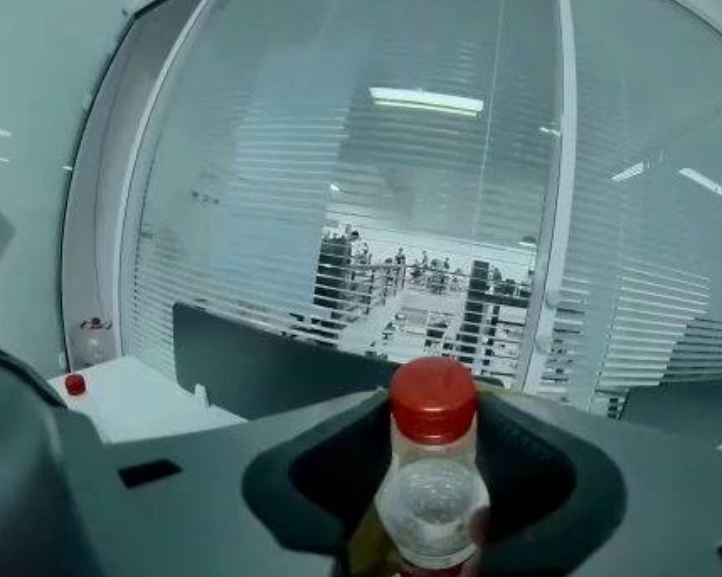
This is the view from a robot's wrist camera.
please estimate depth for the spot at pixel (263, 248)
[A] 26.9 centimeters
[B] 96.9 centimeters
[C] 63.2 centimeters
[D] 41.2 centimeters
C
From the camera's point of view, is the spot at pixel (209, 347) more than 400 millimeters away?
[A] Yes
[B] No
A
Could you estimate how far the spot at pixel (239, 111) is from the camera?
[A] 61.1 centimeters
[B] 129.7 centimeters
A
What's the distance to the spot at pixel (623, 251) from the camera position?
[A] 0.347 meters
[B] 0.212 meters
A
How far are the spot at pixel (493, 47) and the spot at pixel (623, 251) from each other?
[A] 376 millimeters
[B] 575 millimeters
B
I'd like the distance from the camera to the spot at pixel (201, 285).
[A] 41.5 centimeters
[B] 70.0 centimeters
B
